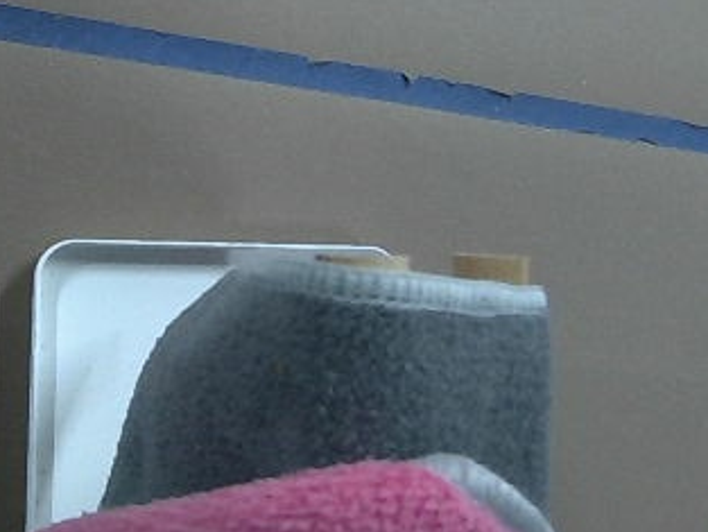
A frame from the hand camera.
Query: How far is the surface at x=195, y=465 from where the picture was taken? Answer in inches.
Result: 6.8 in
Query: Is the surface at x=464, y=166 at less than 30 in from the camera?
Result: yes
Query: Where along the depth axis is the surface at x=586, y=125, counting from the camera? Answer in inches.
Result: 13.8 in
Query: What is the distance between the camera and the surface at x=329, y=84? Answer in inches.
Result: 12.4 in
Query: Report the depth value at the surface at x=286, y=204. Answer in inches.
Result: 12.1 in
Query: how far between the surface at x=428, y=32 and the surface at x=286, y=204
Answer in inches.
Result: 2.8 in
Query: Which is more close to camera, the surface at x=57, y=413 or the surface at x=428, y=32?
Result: the surface at x=57, y=413
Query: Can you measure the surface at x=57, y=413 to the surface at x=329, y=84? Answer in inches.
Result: 4.9 in
